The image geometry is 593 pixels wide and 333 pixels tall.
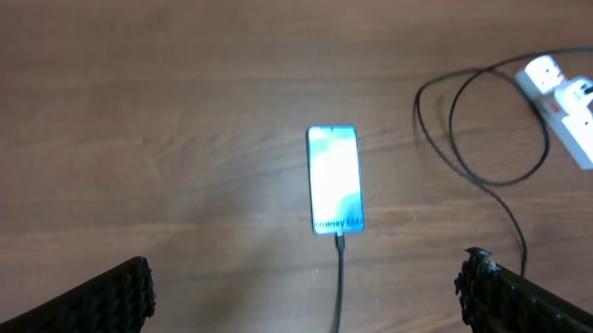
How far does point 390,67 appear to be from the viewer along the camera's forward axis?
498mm

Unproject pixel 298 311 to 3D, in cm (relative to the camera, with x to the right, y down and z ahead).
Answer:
(0.2, 19.9, 41.4)

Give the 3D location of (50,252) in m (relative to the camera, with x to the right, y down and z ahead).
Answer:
(-0.318, 0.111, 0.384)

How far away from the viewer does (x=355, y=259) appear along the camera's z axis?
436 mm

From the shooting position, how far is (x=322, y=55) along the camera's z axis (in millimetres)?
485

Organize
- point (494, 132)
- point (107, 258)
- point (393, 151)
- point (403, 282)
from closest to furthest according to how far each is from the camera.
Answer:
point (107, 258) → point (403, 282) → point (393, 151) → point (494, 132)

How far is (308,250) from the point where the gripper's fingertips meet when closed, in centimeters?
34.5

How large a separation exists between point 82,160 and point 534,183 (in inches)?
27.38

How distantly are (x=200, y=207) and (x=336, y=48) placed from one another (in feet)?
1.075

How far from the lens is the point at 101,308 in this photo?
0.224 feet

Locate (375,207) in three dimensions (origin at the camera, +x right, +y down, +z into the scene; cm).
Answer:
(11.8, 6.1, 45.3)

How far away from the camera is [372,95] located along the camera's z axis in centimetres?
48.5

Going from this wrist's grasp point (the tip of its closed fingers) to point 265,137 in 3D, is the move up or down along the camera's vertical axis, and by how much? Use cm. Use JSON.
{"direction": "up", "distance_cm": 7.8}

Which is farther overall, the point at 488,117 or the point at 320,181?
the point at 488,117

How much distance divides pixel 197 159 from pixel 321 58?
0.822ft

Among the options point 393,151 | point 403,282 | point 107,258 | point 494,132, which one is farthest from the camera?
point 494,132

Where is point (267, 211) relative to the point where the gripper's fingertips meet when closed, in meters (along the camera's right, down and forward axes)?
(-0.042, 0.029, 0.335)

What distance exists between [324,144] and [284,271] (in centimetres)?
19.1

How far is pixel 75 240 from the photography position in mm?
391

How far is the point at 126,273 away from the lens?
79 millimetres

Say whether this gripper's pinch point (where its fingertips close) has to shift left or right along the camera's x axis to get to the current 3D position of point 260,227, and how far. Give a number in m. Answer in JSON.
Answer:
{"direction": "left", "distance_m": 0.051}

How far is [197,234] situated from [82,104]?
24.5cm

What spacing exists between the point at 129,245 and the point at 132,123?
16.9 cm

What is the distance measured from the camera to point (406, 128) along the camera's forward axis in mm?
483

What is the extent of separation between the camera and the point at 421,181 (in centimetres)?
47.1

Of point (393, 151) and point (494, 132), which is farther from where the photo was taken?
point (494, 132)
